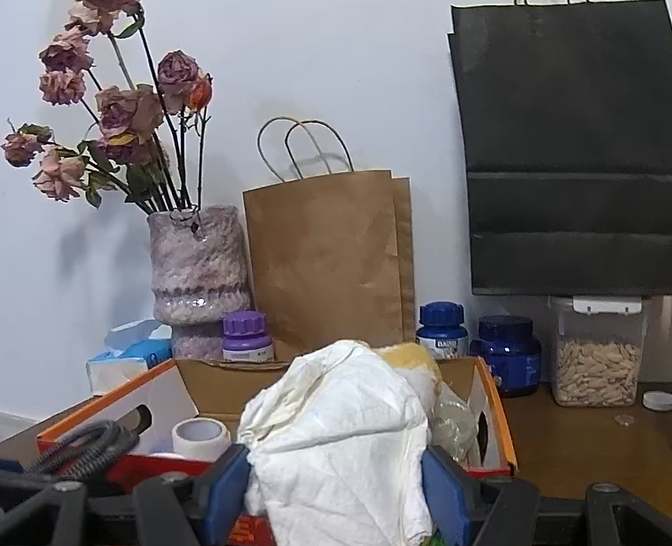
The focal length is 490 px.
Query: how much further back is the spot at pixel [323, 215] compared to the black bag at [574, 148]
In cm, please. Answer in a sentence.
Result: The spot at pixel [323, 215] sits 13 cm further back.
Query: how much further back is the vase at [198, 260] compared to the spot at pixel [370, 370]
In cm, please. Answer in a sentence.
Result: The vase at [198, 260] sits 44 cm further back.
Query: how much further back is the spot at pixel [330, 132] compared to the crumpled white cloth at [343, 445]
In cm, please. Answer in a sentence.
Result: The spot at pixel [330, 132] sits 52 cm further back.
